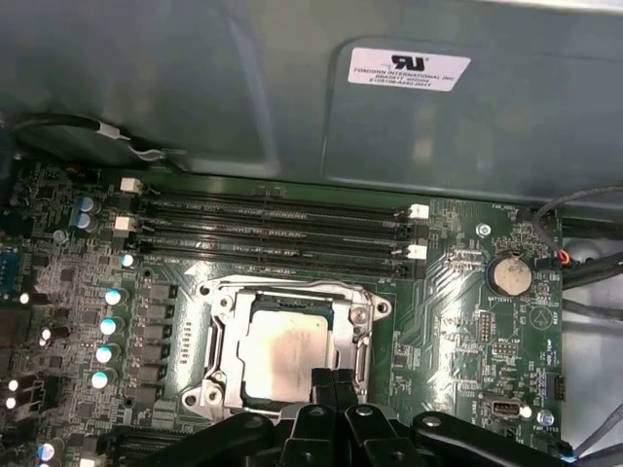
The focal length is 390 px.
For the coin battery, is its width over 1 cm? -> yes
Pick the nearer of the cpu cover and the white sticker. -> the white sticker
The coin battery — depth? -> 20.0 cm
